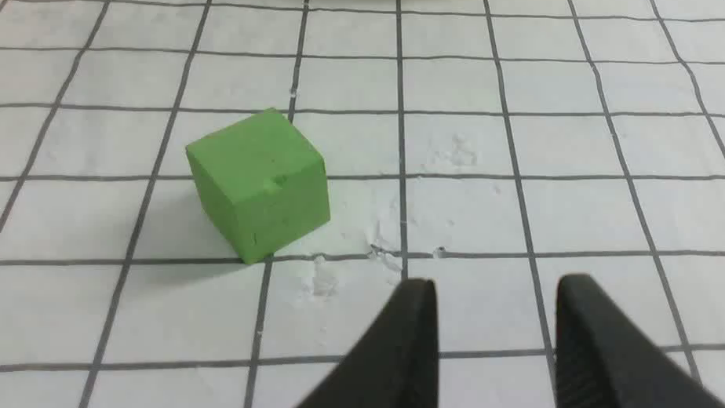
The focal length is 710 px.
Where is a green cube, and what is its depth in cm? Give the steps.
Position in the image: (258, 170)
Edges: (233, 124), (292, 241)
Apparent size = √((292 − 233)² + (241 − 124)²) = 131 px
Real size ≈ 4.6 cm
Distance = focal length × real size / apparent size = 710 × 4.6 / 131 = 24.9 cm
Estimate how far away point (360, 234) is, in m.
0.264
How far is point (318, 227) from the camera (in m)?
0.264
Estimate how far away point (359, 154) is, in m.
0.294
